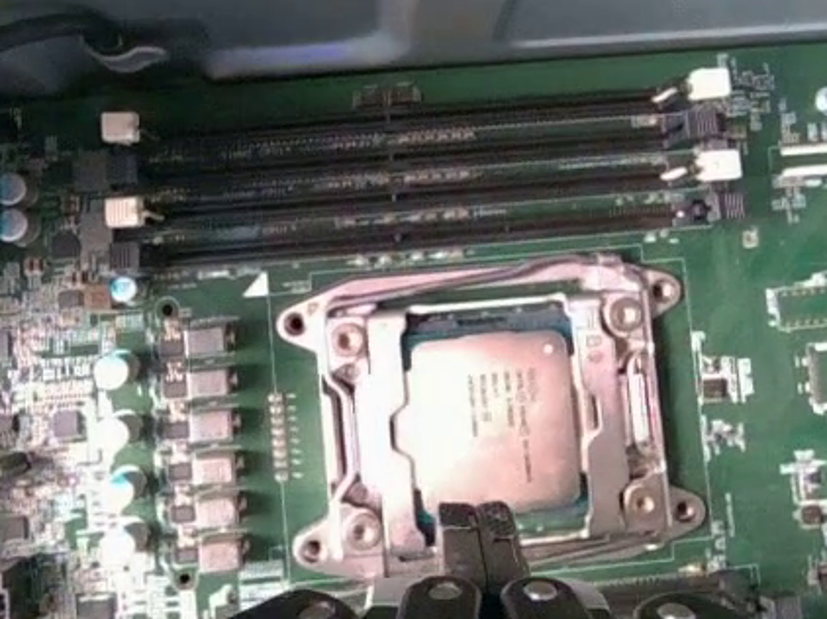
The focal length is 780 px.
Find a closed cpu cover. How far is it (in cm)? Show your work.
Location: (365, 424)
Edge pixels: (323, 433), (657, 399)
Apparent size = √((657 - 323)² + (433 - 399)²) = 336 px
Real size ≈ 8.3 cm
Depth = focal length · real size / apparent size = 780 · 8.3 / 336 = 19.3 cm
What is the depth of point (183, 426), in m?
0.192
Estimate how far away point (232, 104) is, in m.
0.201
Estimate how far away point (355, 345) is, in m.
0.190
